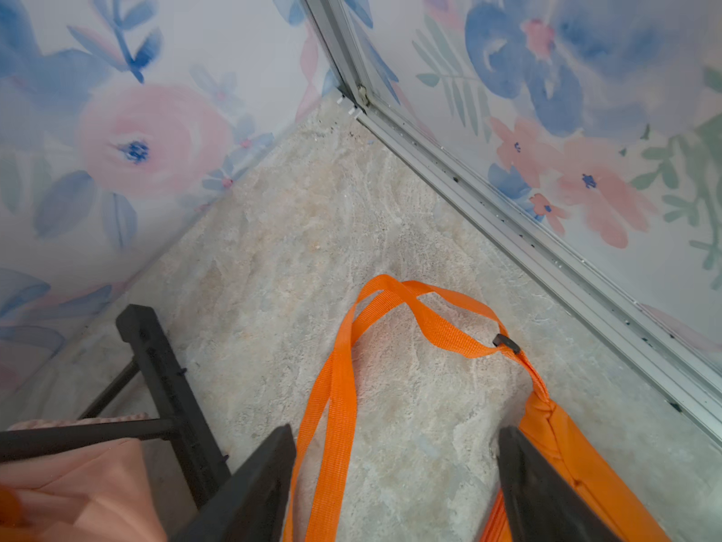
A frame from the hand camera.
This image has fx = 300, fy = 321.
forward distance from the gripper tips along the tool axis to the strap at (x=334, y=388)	14 cm.
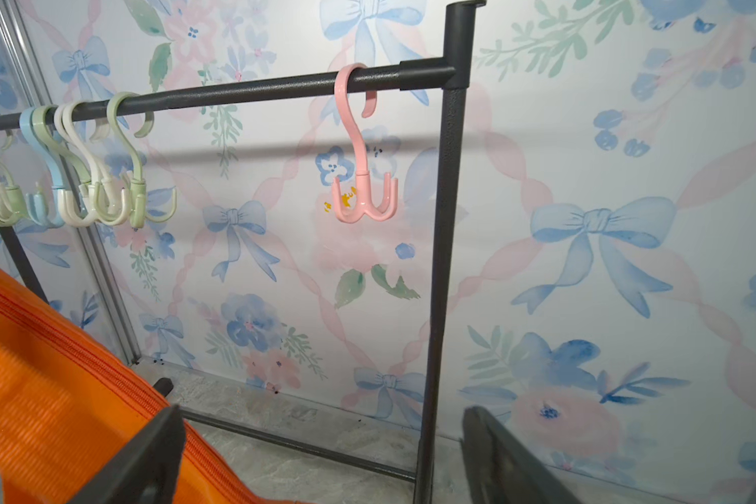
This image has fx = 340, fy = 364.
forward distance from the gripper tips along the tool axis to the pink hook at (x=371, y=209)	22 cm.
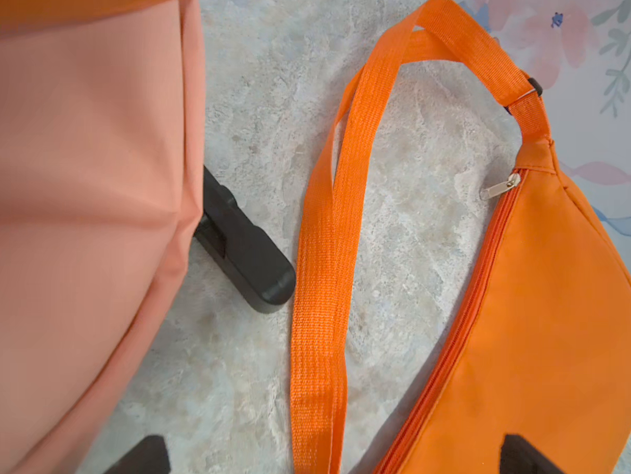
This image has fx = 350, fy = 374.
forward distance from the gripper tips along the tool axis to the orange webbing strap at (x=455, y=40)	28 cm.
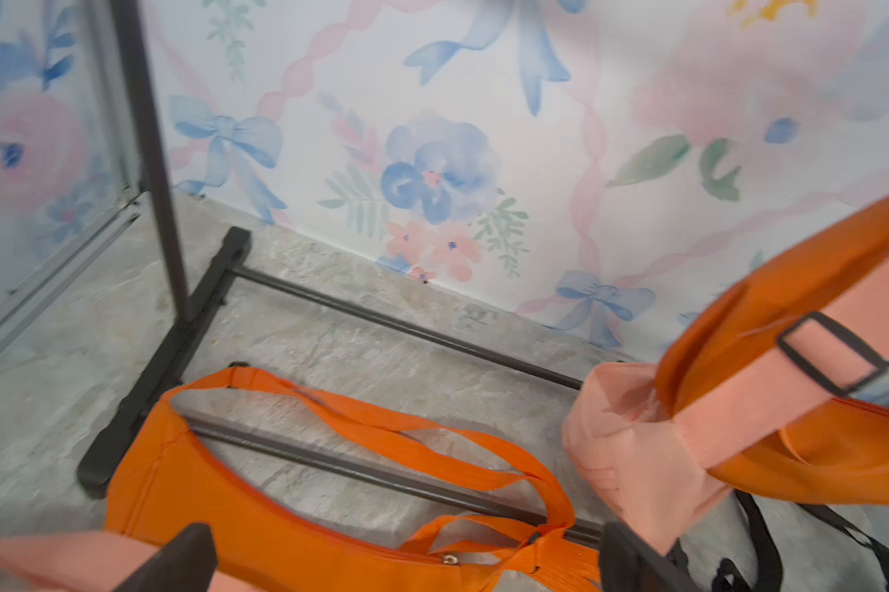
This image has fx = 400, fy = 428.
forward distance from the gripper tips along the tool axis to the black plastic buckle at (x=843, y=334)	15 cm.
